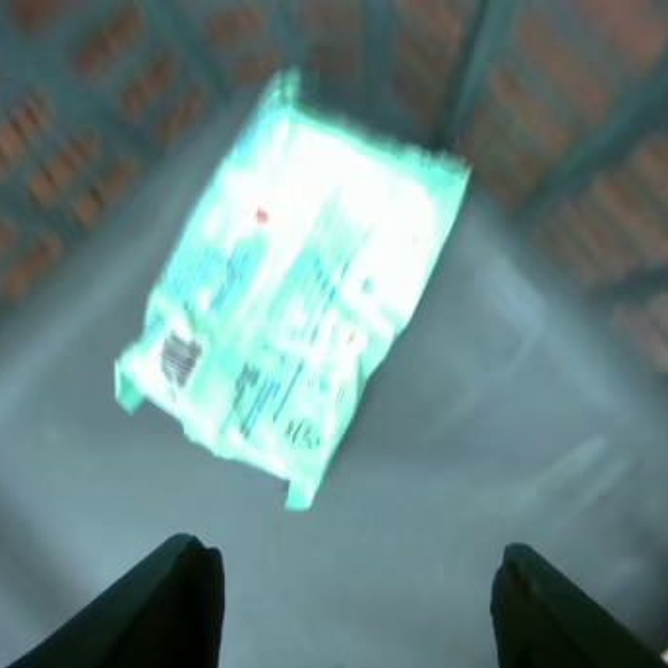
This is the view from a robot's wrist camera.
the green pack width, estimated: 7.9 cm
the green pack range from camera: 20.5 cm
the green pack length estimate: 11.6 cm
